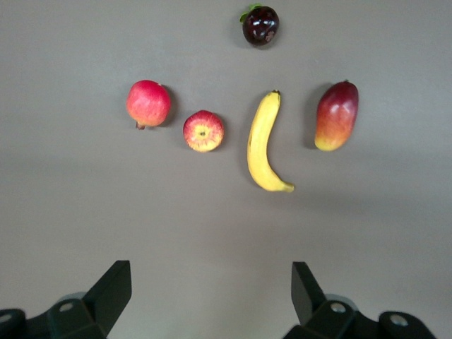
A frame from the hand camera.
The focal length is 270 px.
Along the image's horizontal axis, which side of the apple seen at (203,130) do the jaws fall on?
Right
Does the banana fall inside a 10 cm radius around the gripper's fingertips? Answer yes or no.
No
